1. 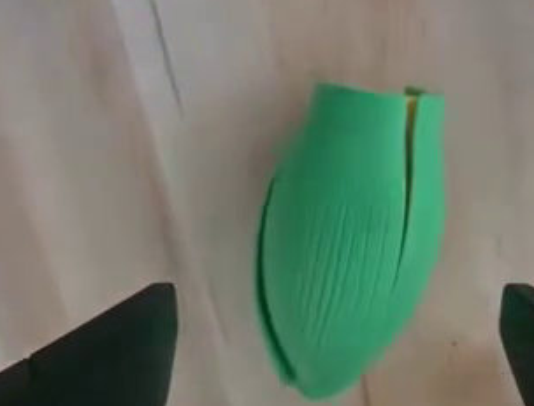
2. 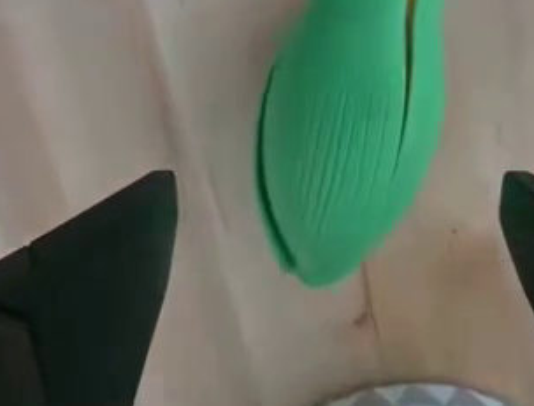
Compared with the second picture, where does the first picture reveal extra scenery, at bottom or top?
Top.
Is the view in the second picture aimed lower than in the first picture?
Yes.
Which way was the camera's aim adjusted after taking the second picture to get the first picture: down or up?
Up.
